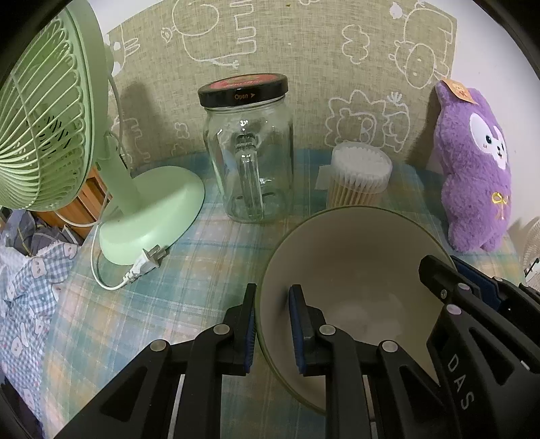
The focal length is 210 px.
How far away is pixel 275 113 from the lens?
13.4 centimetres

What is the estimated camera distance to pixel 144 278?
0.613 feet

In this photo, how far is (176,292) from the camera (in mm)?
177

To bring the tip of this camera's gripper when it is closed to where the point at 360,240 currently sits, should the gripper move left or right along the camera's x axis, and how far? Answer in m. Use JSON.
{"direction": "right", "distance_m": 0.059}

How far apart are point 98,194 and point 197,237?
1.330 ft

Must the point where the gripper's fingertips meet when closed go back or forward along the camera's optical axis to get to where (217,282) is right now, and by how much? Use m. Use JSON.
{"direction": "forward", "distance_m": 0.052}

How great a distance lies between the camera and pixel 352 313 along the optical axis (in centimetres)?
13.4

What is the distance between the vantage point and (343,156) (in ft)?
0.541

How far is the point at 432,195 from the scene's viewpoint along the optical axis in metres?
0.229

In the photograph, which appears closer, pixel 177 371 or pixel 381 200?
pixel 177 371

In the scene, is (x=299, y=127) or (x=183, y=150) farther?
(x=183, y=150)

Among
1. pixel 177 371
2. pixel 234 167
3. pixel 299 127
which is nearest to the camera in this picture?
pixel 177 371

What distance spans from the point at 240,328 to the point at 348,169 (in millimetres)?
144

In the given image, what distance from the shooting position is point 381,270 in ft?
0.430

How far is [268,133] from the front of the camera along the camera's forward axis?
0.448 feet

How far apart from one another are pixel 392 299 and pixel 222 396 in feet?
0.482

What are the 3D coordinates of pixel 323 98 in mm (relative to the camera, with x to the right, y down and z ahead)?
(66, -175, 218)

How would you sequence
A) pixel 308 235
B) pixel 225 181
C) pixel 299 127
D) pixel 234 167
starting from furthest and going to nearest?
1. pixel 299 127
2. pixel 225 181
3. pixel 234 167
4. pixel 308 235

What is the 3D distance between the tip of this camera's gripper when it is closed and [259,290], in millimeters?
34

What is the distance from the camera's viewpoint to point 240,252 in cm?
20.1

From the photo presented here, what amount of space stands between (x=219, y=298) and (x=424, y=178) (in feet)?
1.049

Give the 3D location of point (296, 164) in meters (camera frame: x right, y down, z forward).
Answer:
(0.033, -0.096, 0.269)

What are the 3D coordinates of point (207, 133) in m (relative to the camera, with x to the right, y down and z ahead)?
(-0.052, -0.081, 0.145)

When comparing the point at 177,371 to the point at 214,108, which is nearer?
the point at 177,371

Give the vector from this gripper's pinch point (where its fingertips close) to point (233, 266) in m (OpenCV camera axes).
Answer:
(-0.036, -0.006, 0.061)

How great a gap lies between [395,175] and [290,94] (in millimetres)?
181

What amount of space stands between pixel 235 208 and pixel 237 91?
11.4cm
